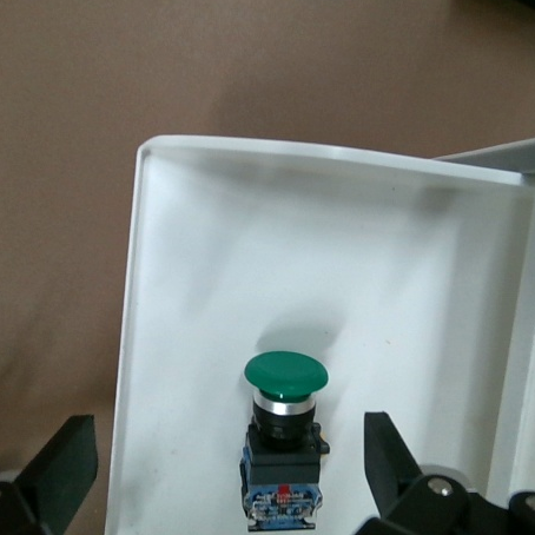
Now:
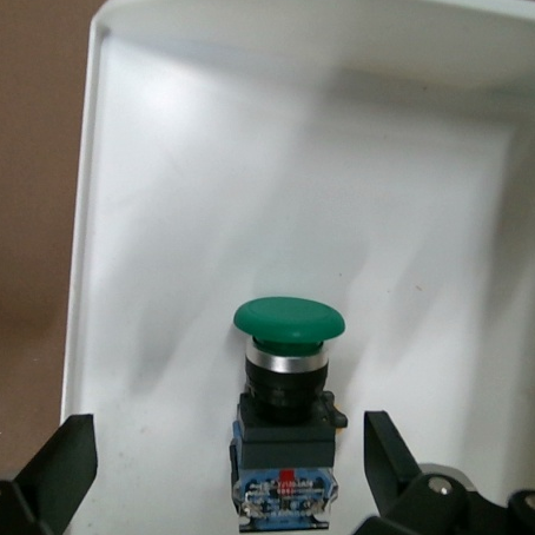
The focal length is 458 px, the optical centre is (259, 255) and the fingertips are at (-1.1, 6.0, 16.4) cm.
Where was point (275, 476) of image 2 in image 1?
[275, 490]
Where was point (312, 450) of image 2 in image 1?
[303, 471]
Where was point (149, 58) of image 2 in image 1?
[181, 171]
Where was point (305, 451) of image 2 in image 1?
[298, 472]
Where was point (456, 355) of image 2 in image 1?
[418, 393]
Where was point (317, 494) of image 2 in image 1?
[306, 503]
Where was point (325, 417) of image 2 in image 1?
[313, 445]
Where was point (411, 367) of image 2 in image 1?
[382, 403]
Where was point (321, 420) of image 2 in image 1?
[309, 447]
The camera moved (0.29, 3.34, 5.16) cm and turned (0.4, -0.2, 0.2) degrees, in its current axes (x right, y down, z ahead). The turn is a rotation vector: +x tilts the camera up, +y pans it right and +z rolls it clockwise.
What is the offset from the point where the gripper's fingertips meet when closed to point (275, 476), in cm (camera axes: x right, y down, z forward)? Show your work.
Same point in image 1: (275, 490)
Lens distortion: small, but the shift is too small to rely on once the turn is undone
Depth by eye ≈ 15.0 cm
Right of the camera = (x − centre x) × depth ÷ focal length = (275 − 259) × 15.0 ÷ 458 = 0.5 cm
Down from the camera = (y − centre y) × depth ÷ focal length = (476 − 255) × 15.0 ÷ 458 = 7.2 cm
From the fingertips = (right, down, depth) − fingertips = (0.5, 7.2, 15.0) − (-1.1, 6.0, 16.4) = (1.6, 1.2, -1.4) cm
Between the fingers? maybe
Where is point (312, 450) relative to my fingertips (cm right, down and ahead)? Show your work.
Same point in image 1: (303, 471)
Lens distortion: small
With the camera's turn undone = (303, 471) rotated by (-0.4, 0.2, -0.2) degrees = (306, 475)
Disparity in y = 475 − 450 = 25 px
Pixels from centre = 475 − 255 = 220 px
Depth = (focal length × move down − pixels from centre × move ahead) ÷ disparity = (458 × 3.34 − 220 × 5.16) ÷ 25 = (1529.72 − 1135.2) ÷ 25 = 394.52 ÷ 25 = 15.8 cm
Right of the camera = (x − centre x) × depth ÷ focal length = (312 − 259) × 15.8 ÷ 458 = 1.8 cm
Down from the camera = (y − centre y) × depth ÷ focal length = (450 − 255) × 15.8 ÷ 458 = 6.7 cm
From the fingertips = (right, down, depth) − fingertips = (1.8, 6.7, 15.8) − (-1.1, 6.0, 16.4) = (2.9, 0.7, -0.6) cm
Between the fingers? maybe
